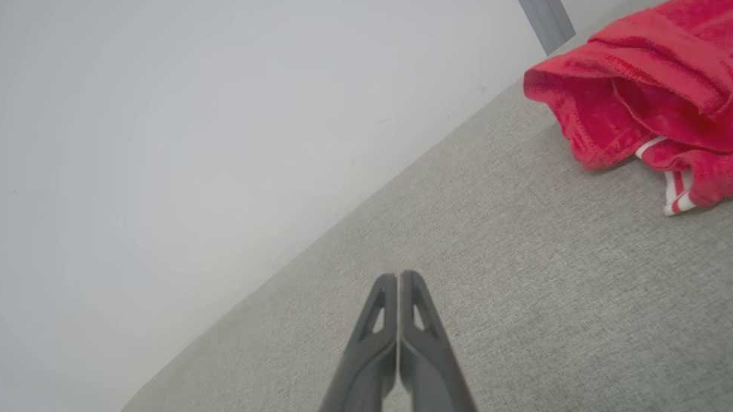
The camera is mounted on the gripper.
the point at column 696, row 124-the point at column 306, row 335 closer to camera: point at column 696, row 124
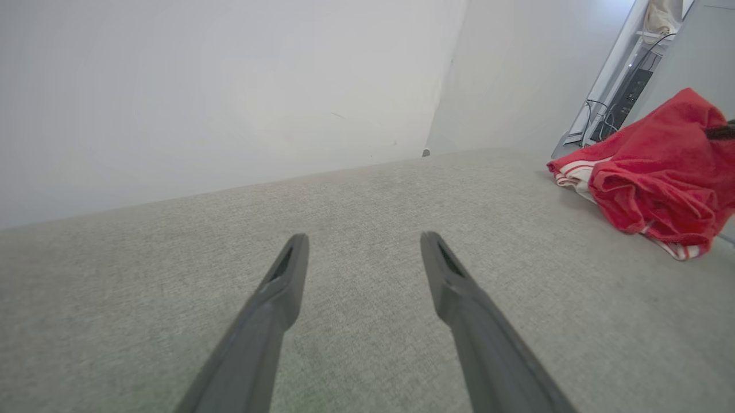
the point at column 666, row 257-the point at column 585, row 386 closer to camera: point at column 585, row 386
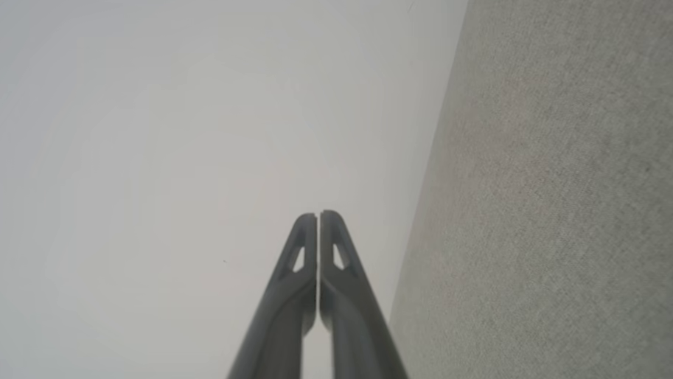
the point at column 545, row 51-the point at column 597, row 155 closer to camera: point at column 597, row 155
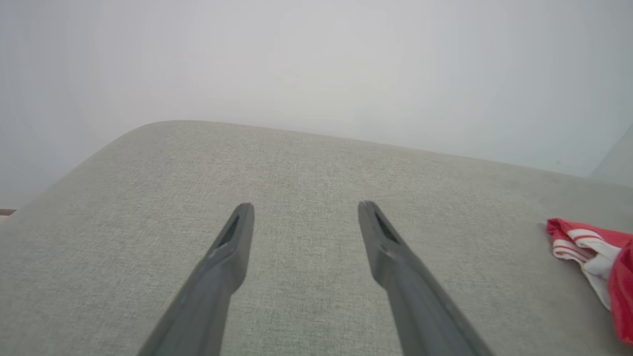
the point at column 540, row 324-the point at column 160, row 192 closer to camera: point at column 540, row 324
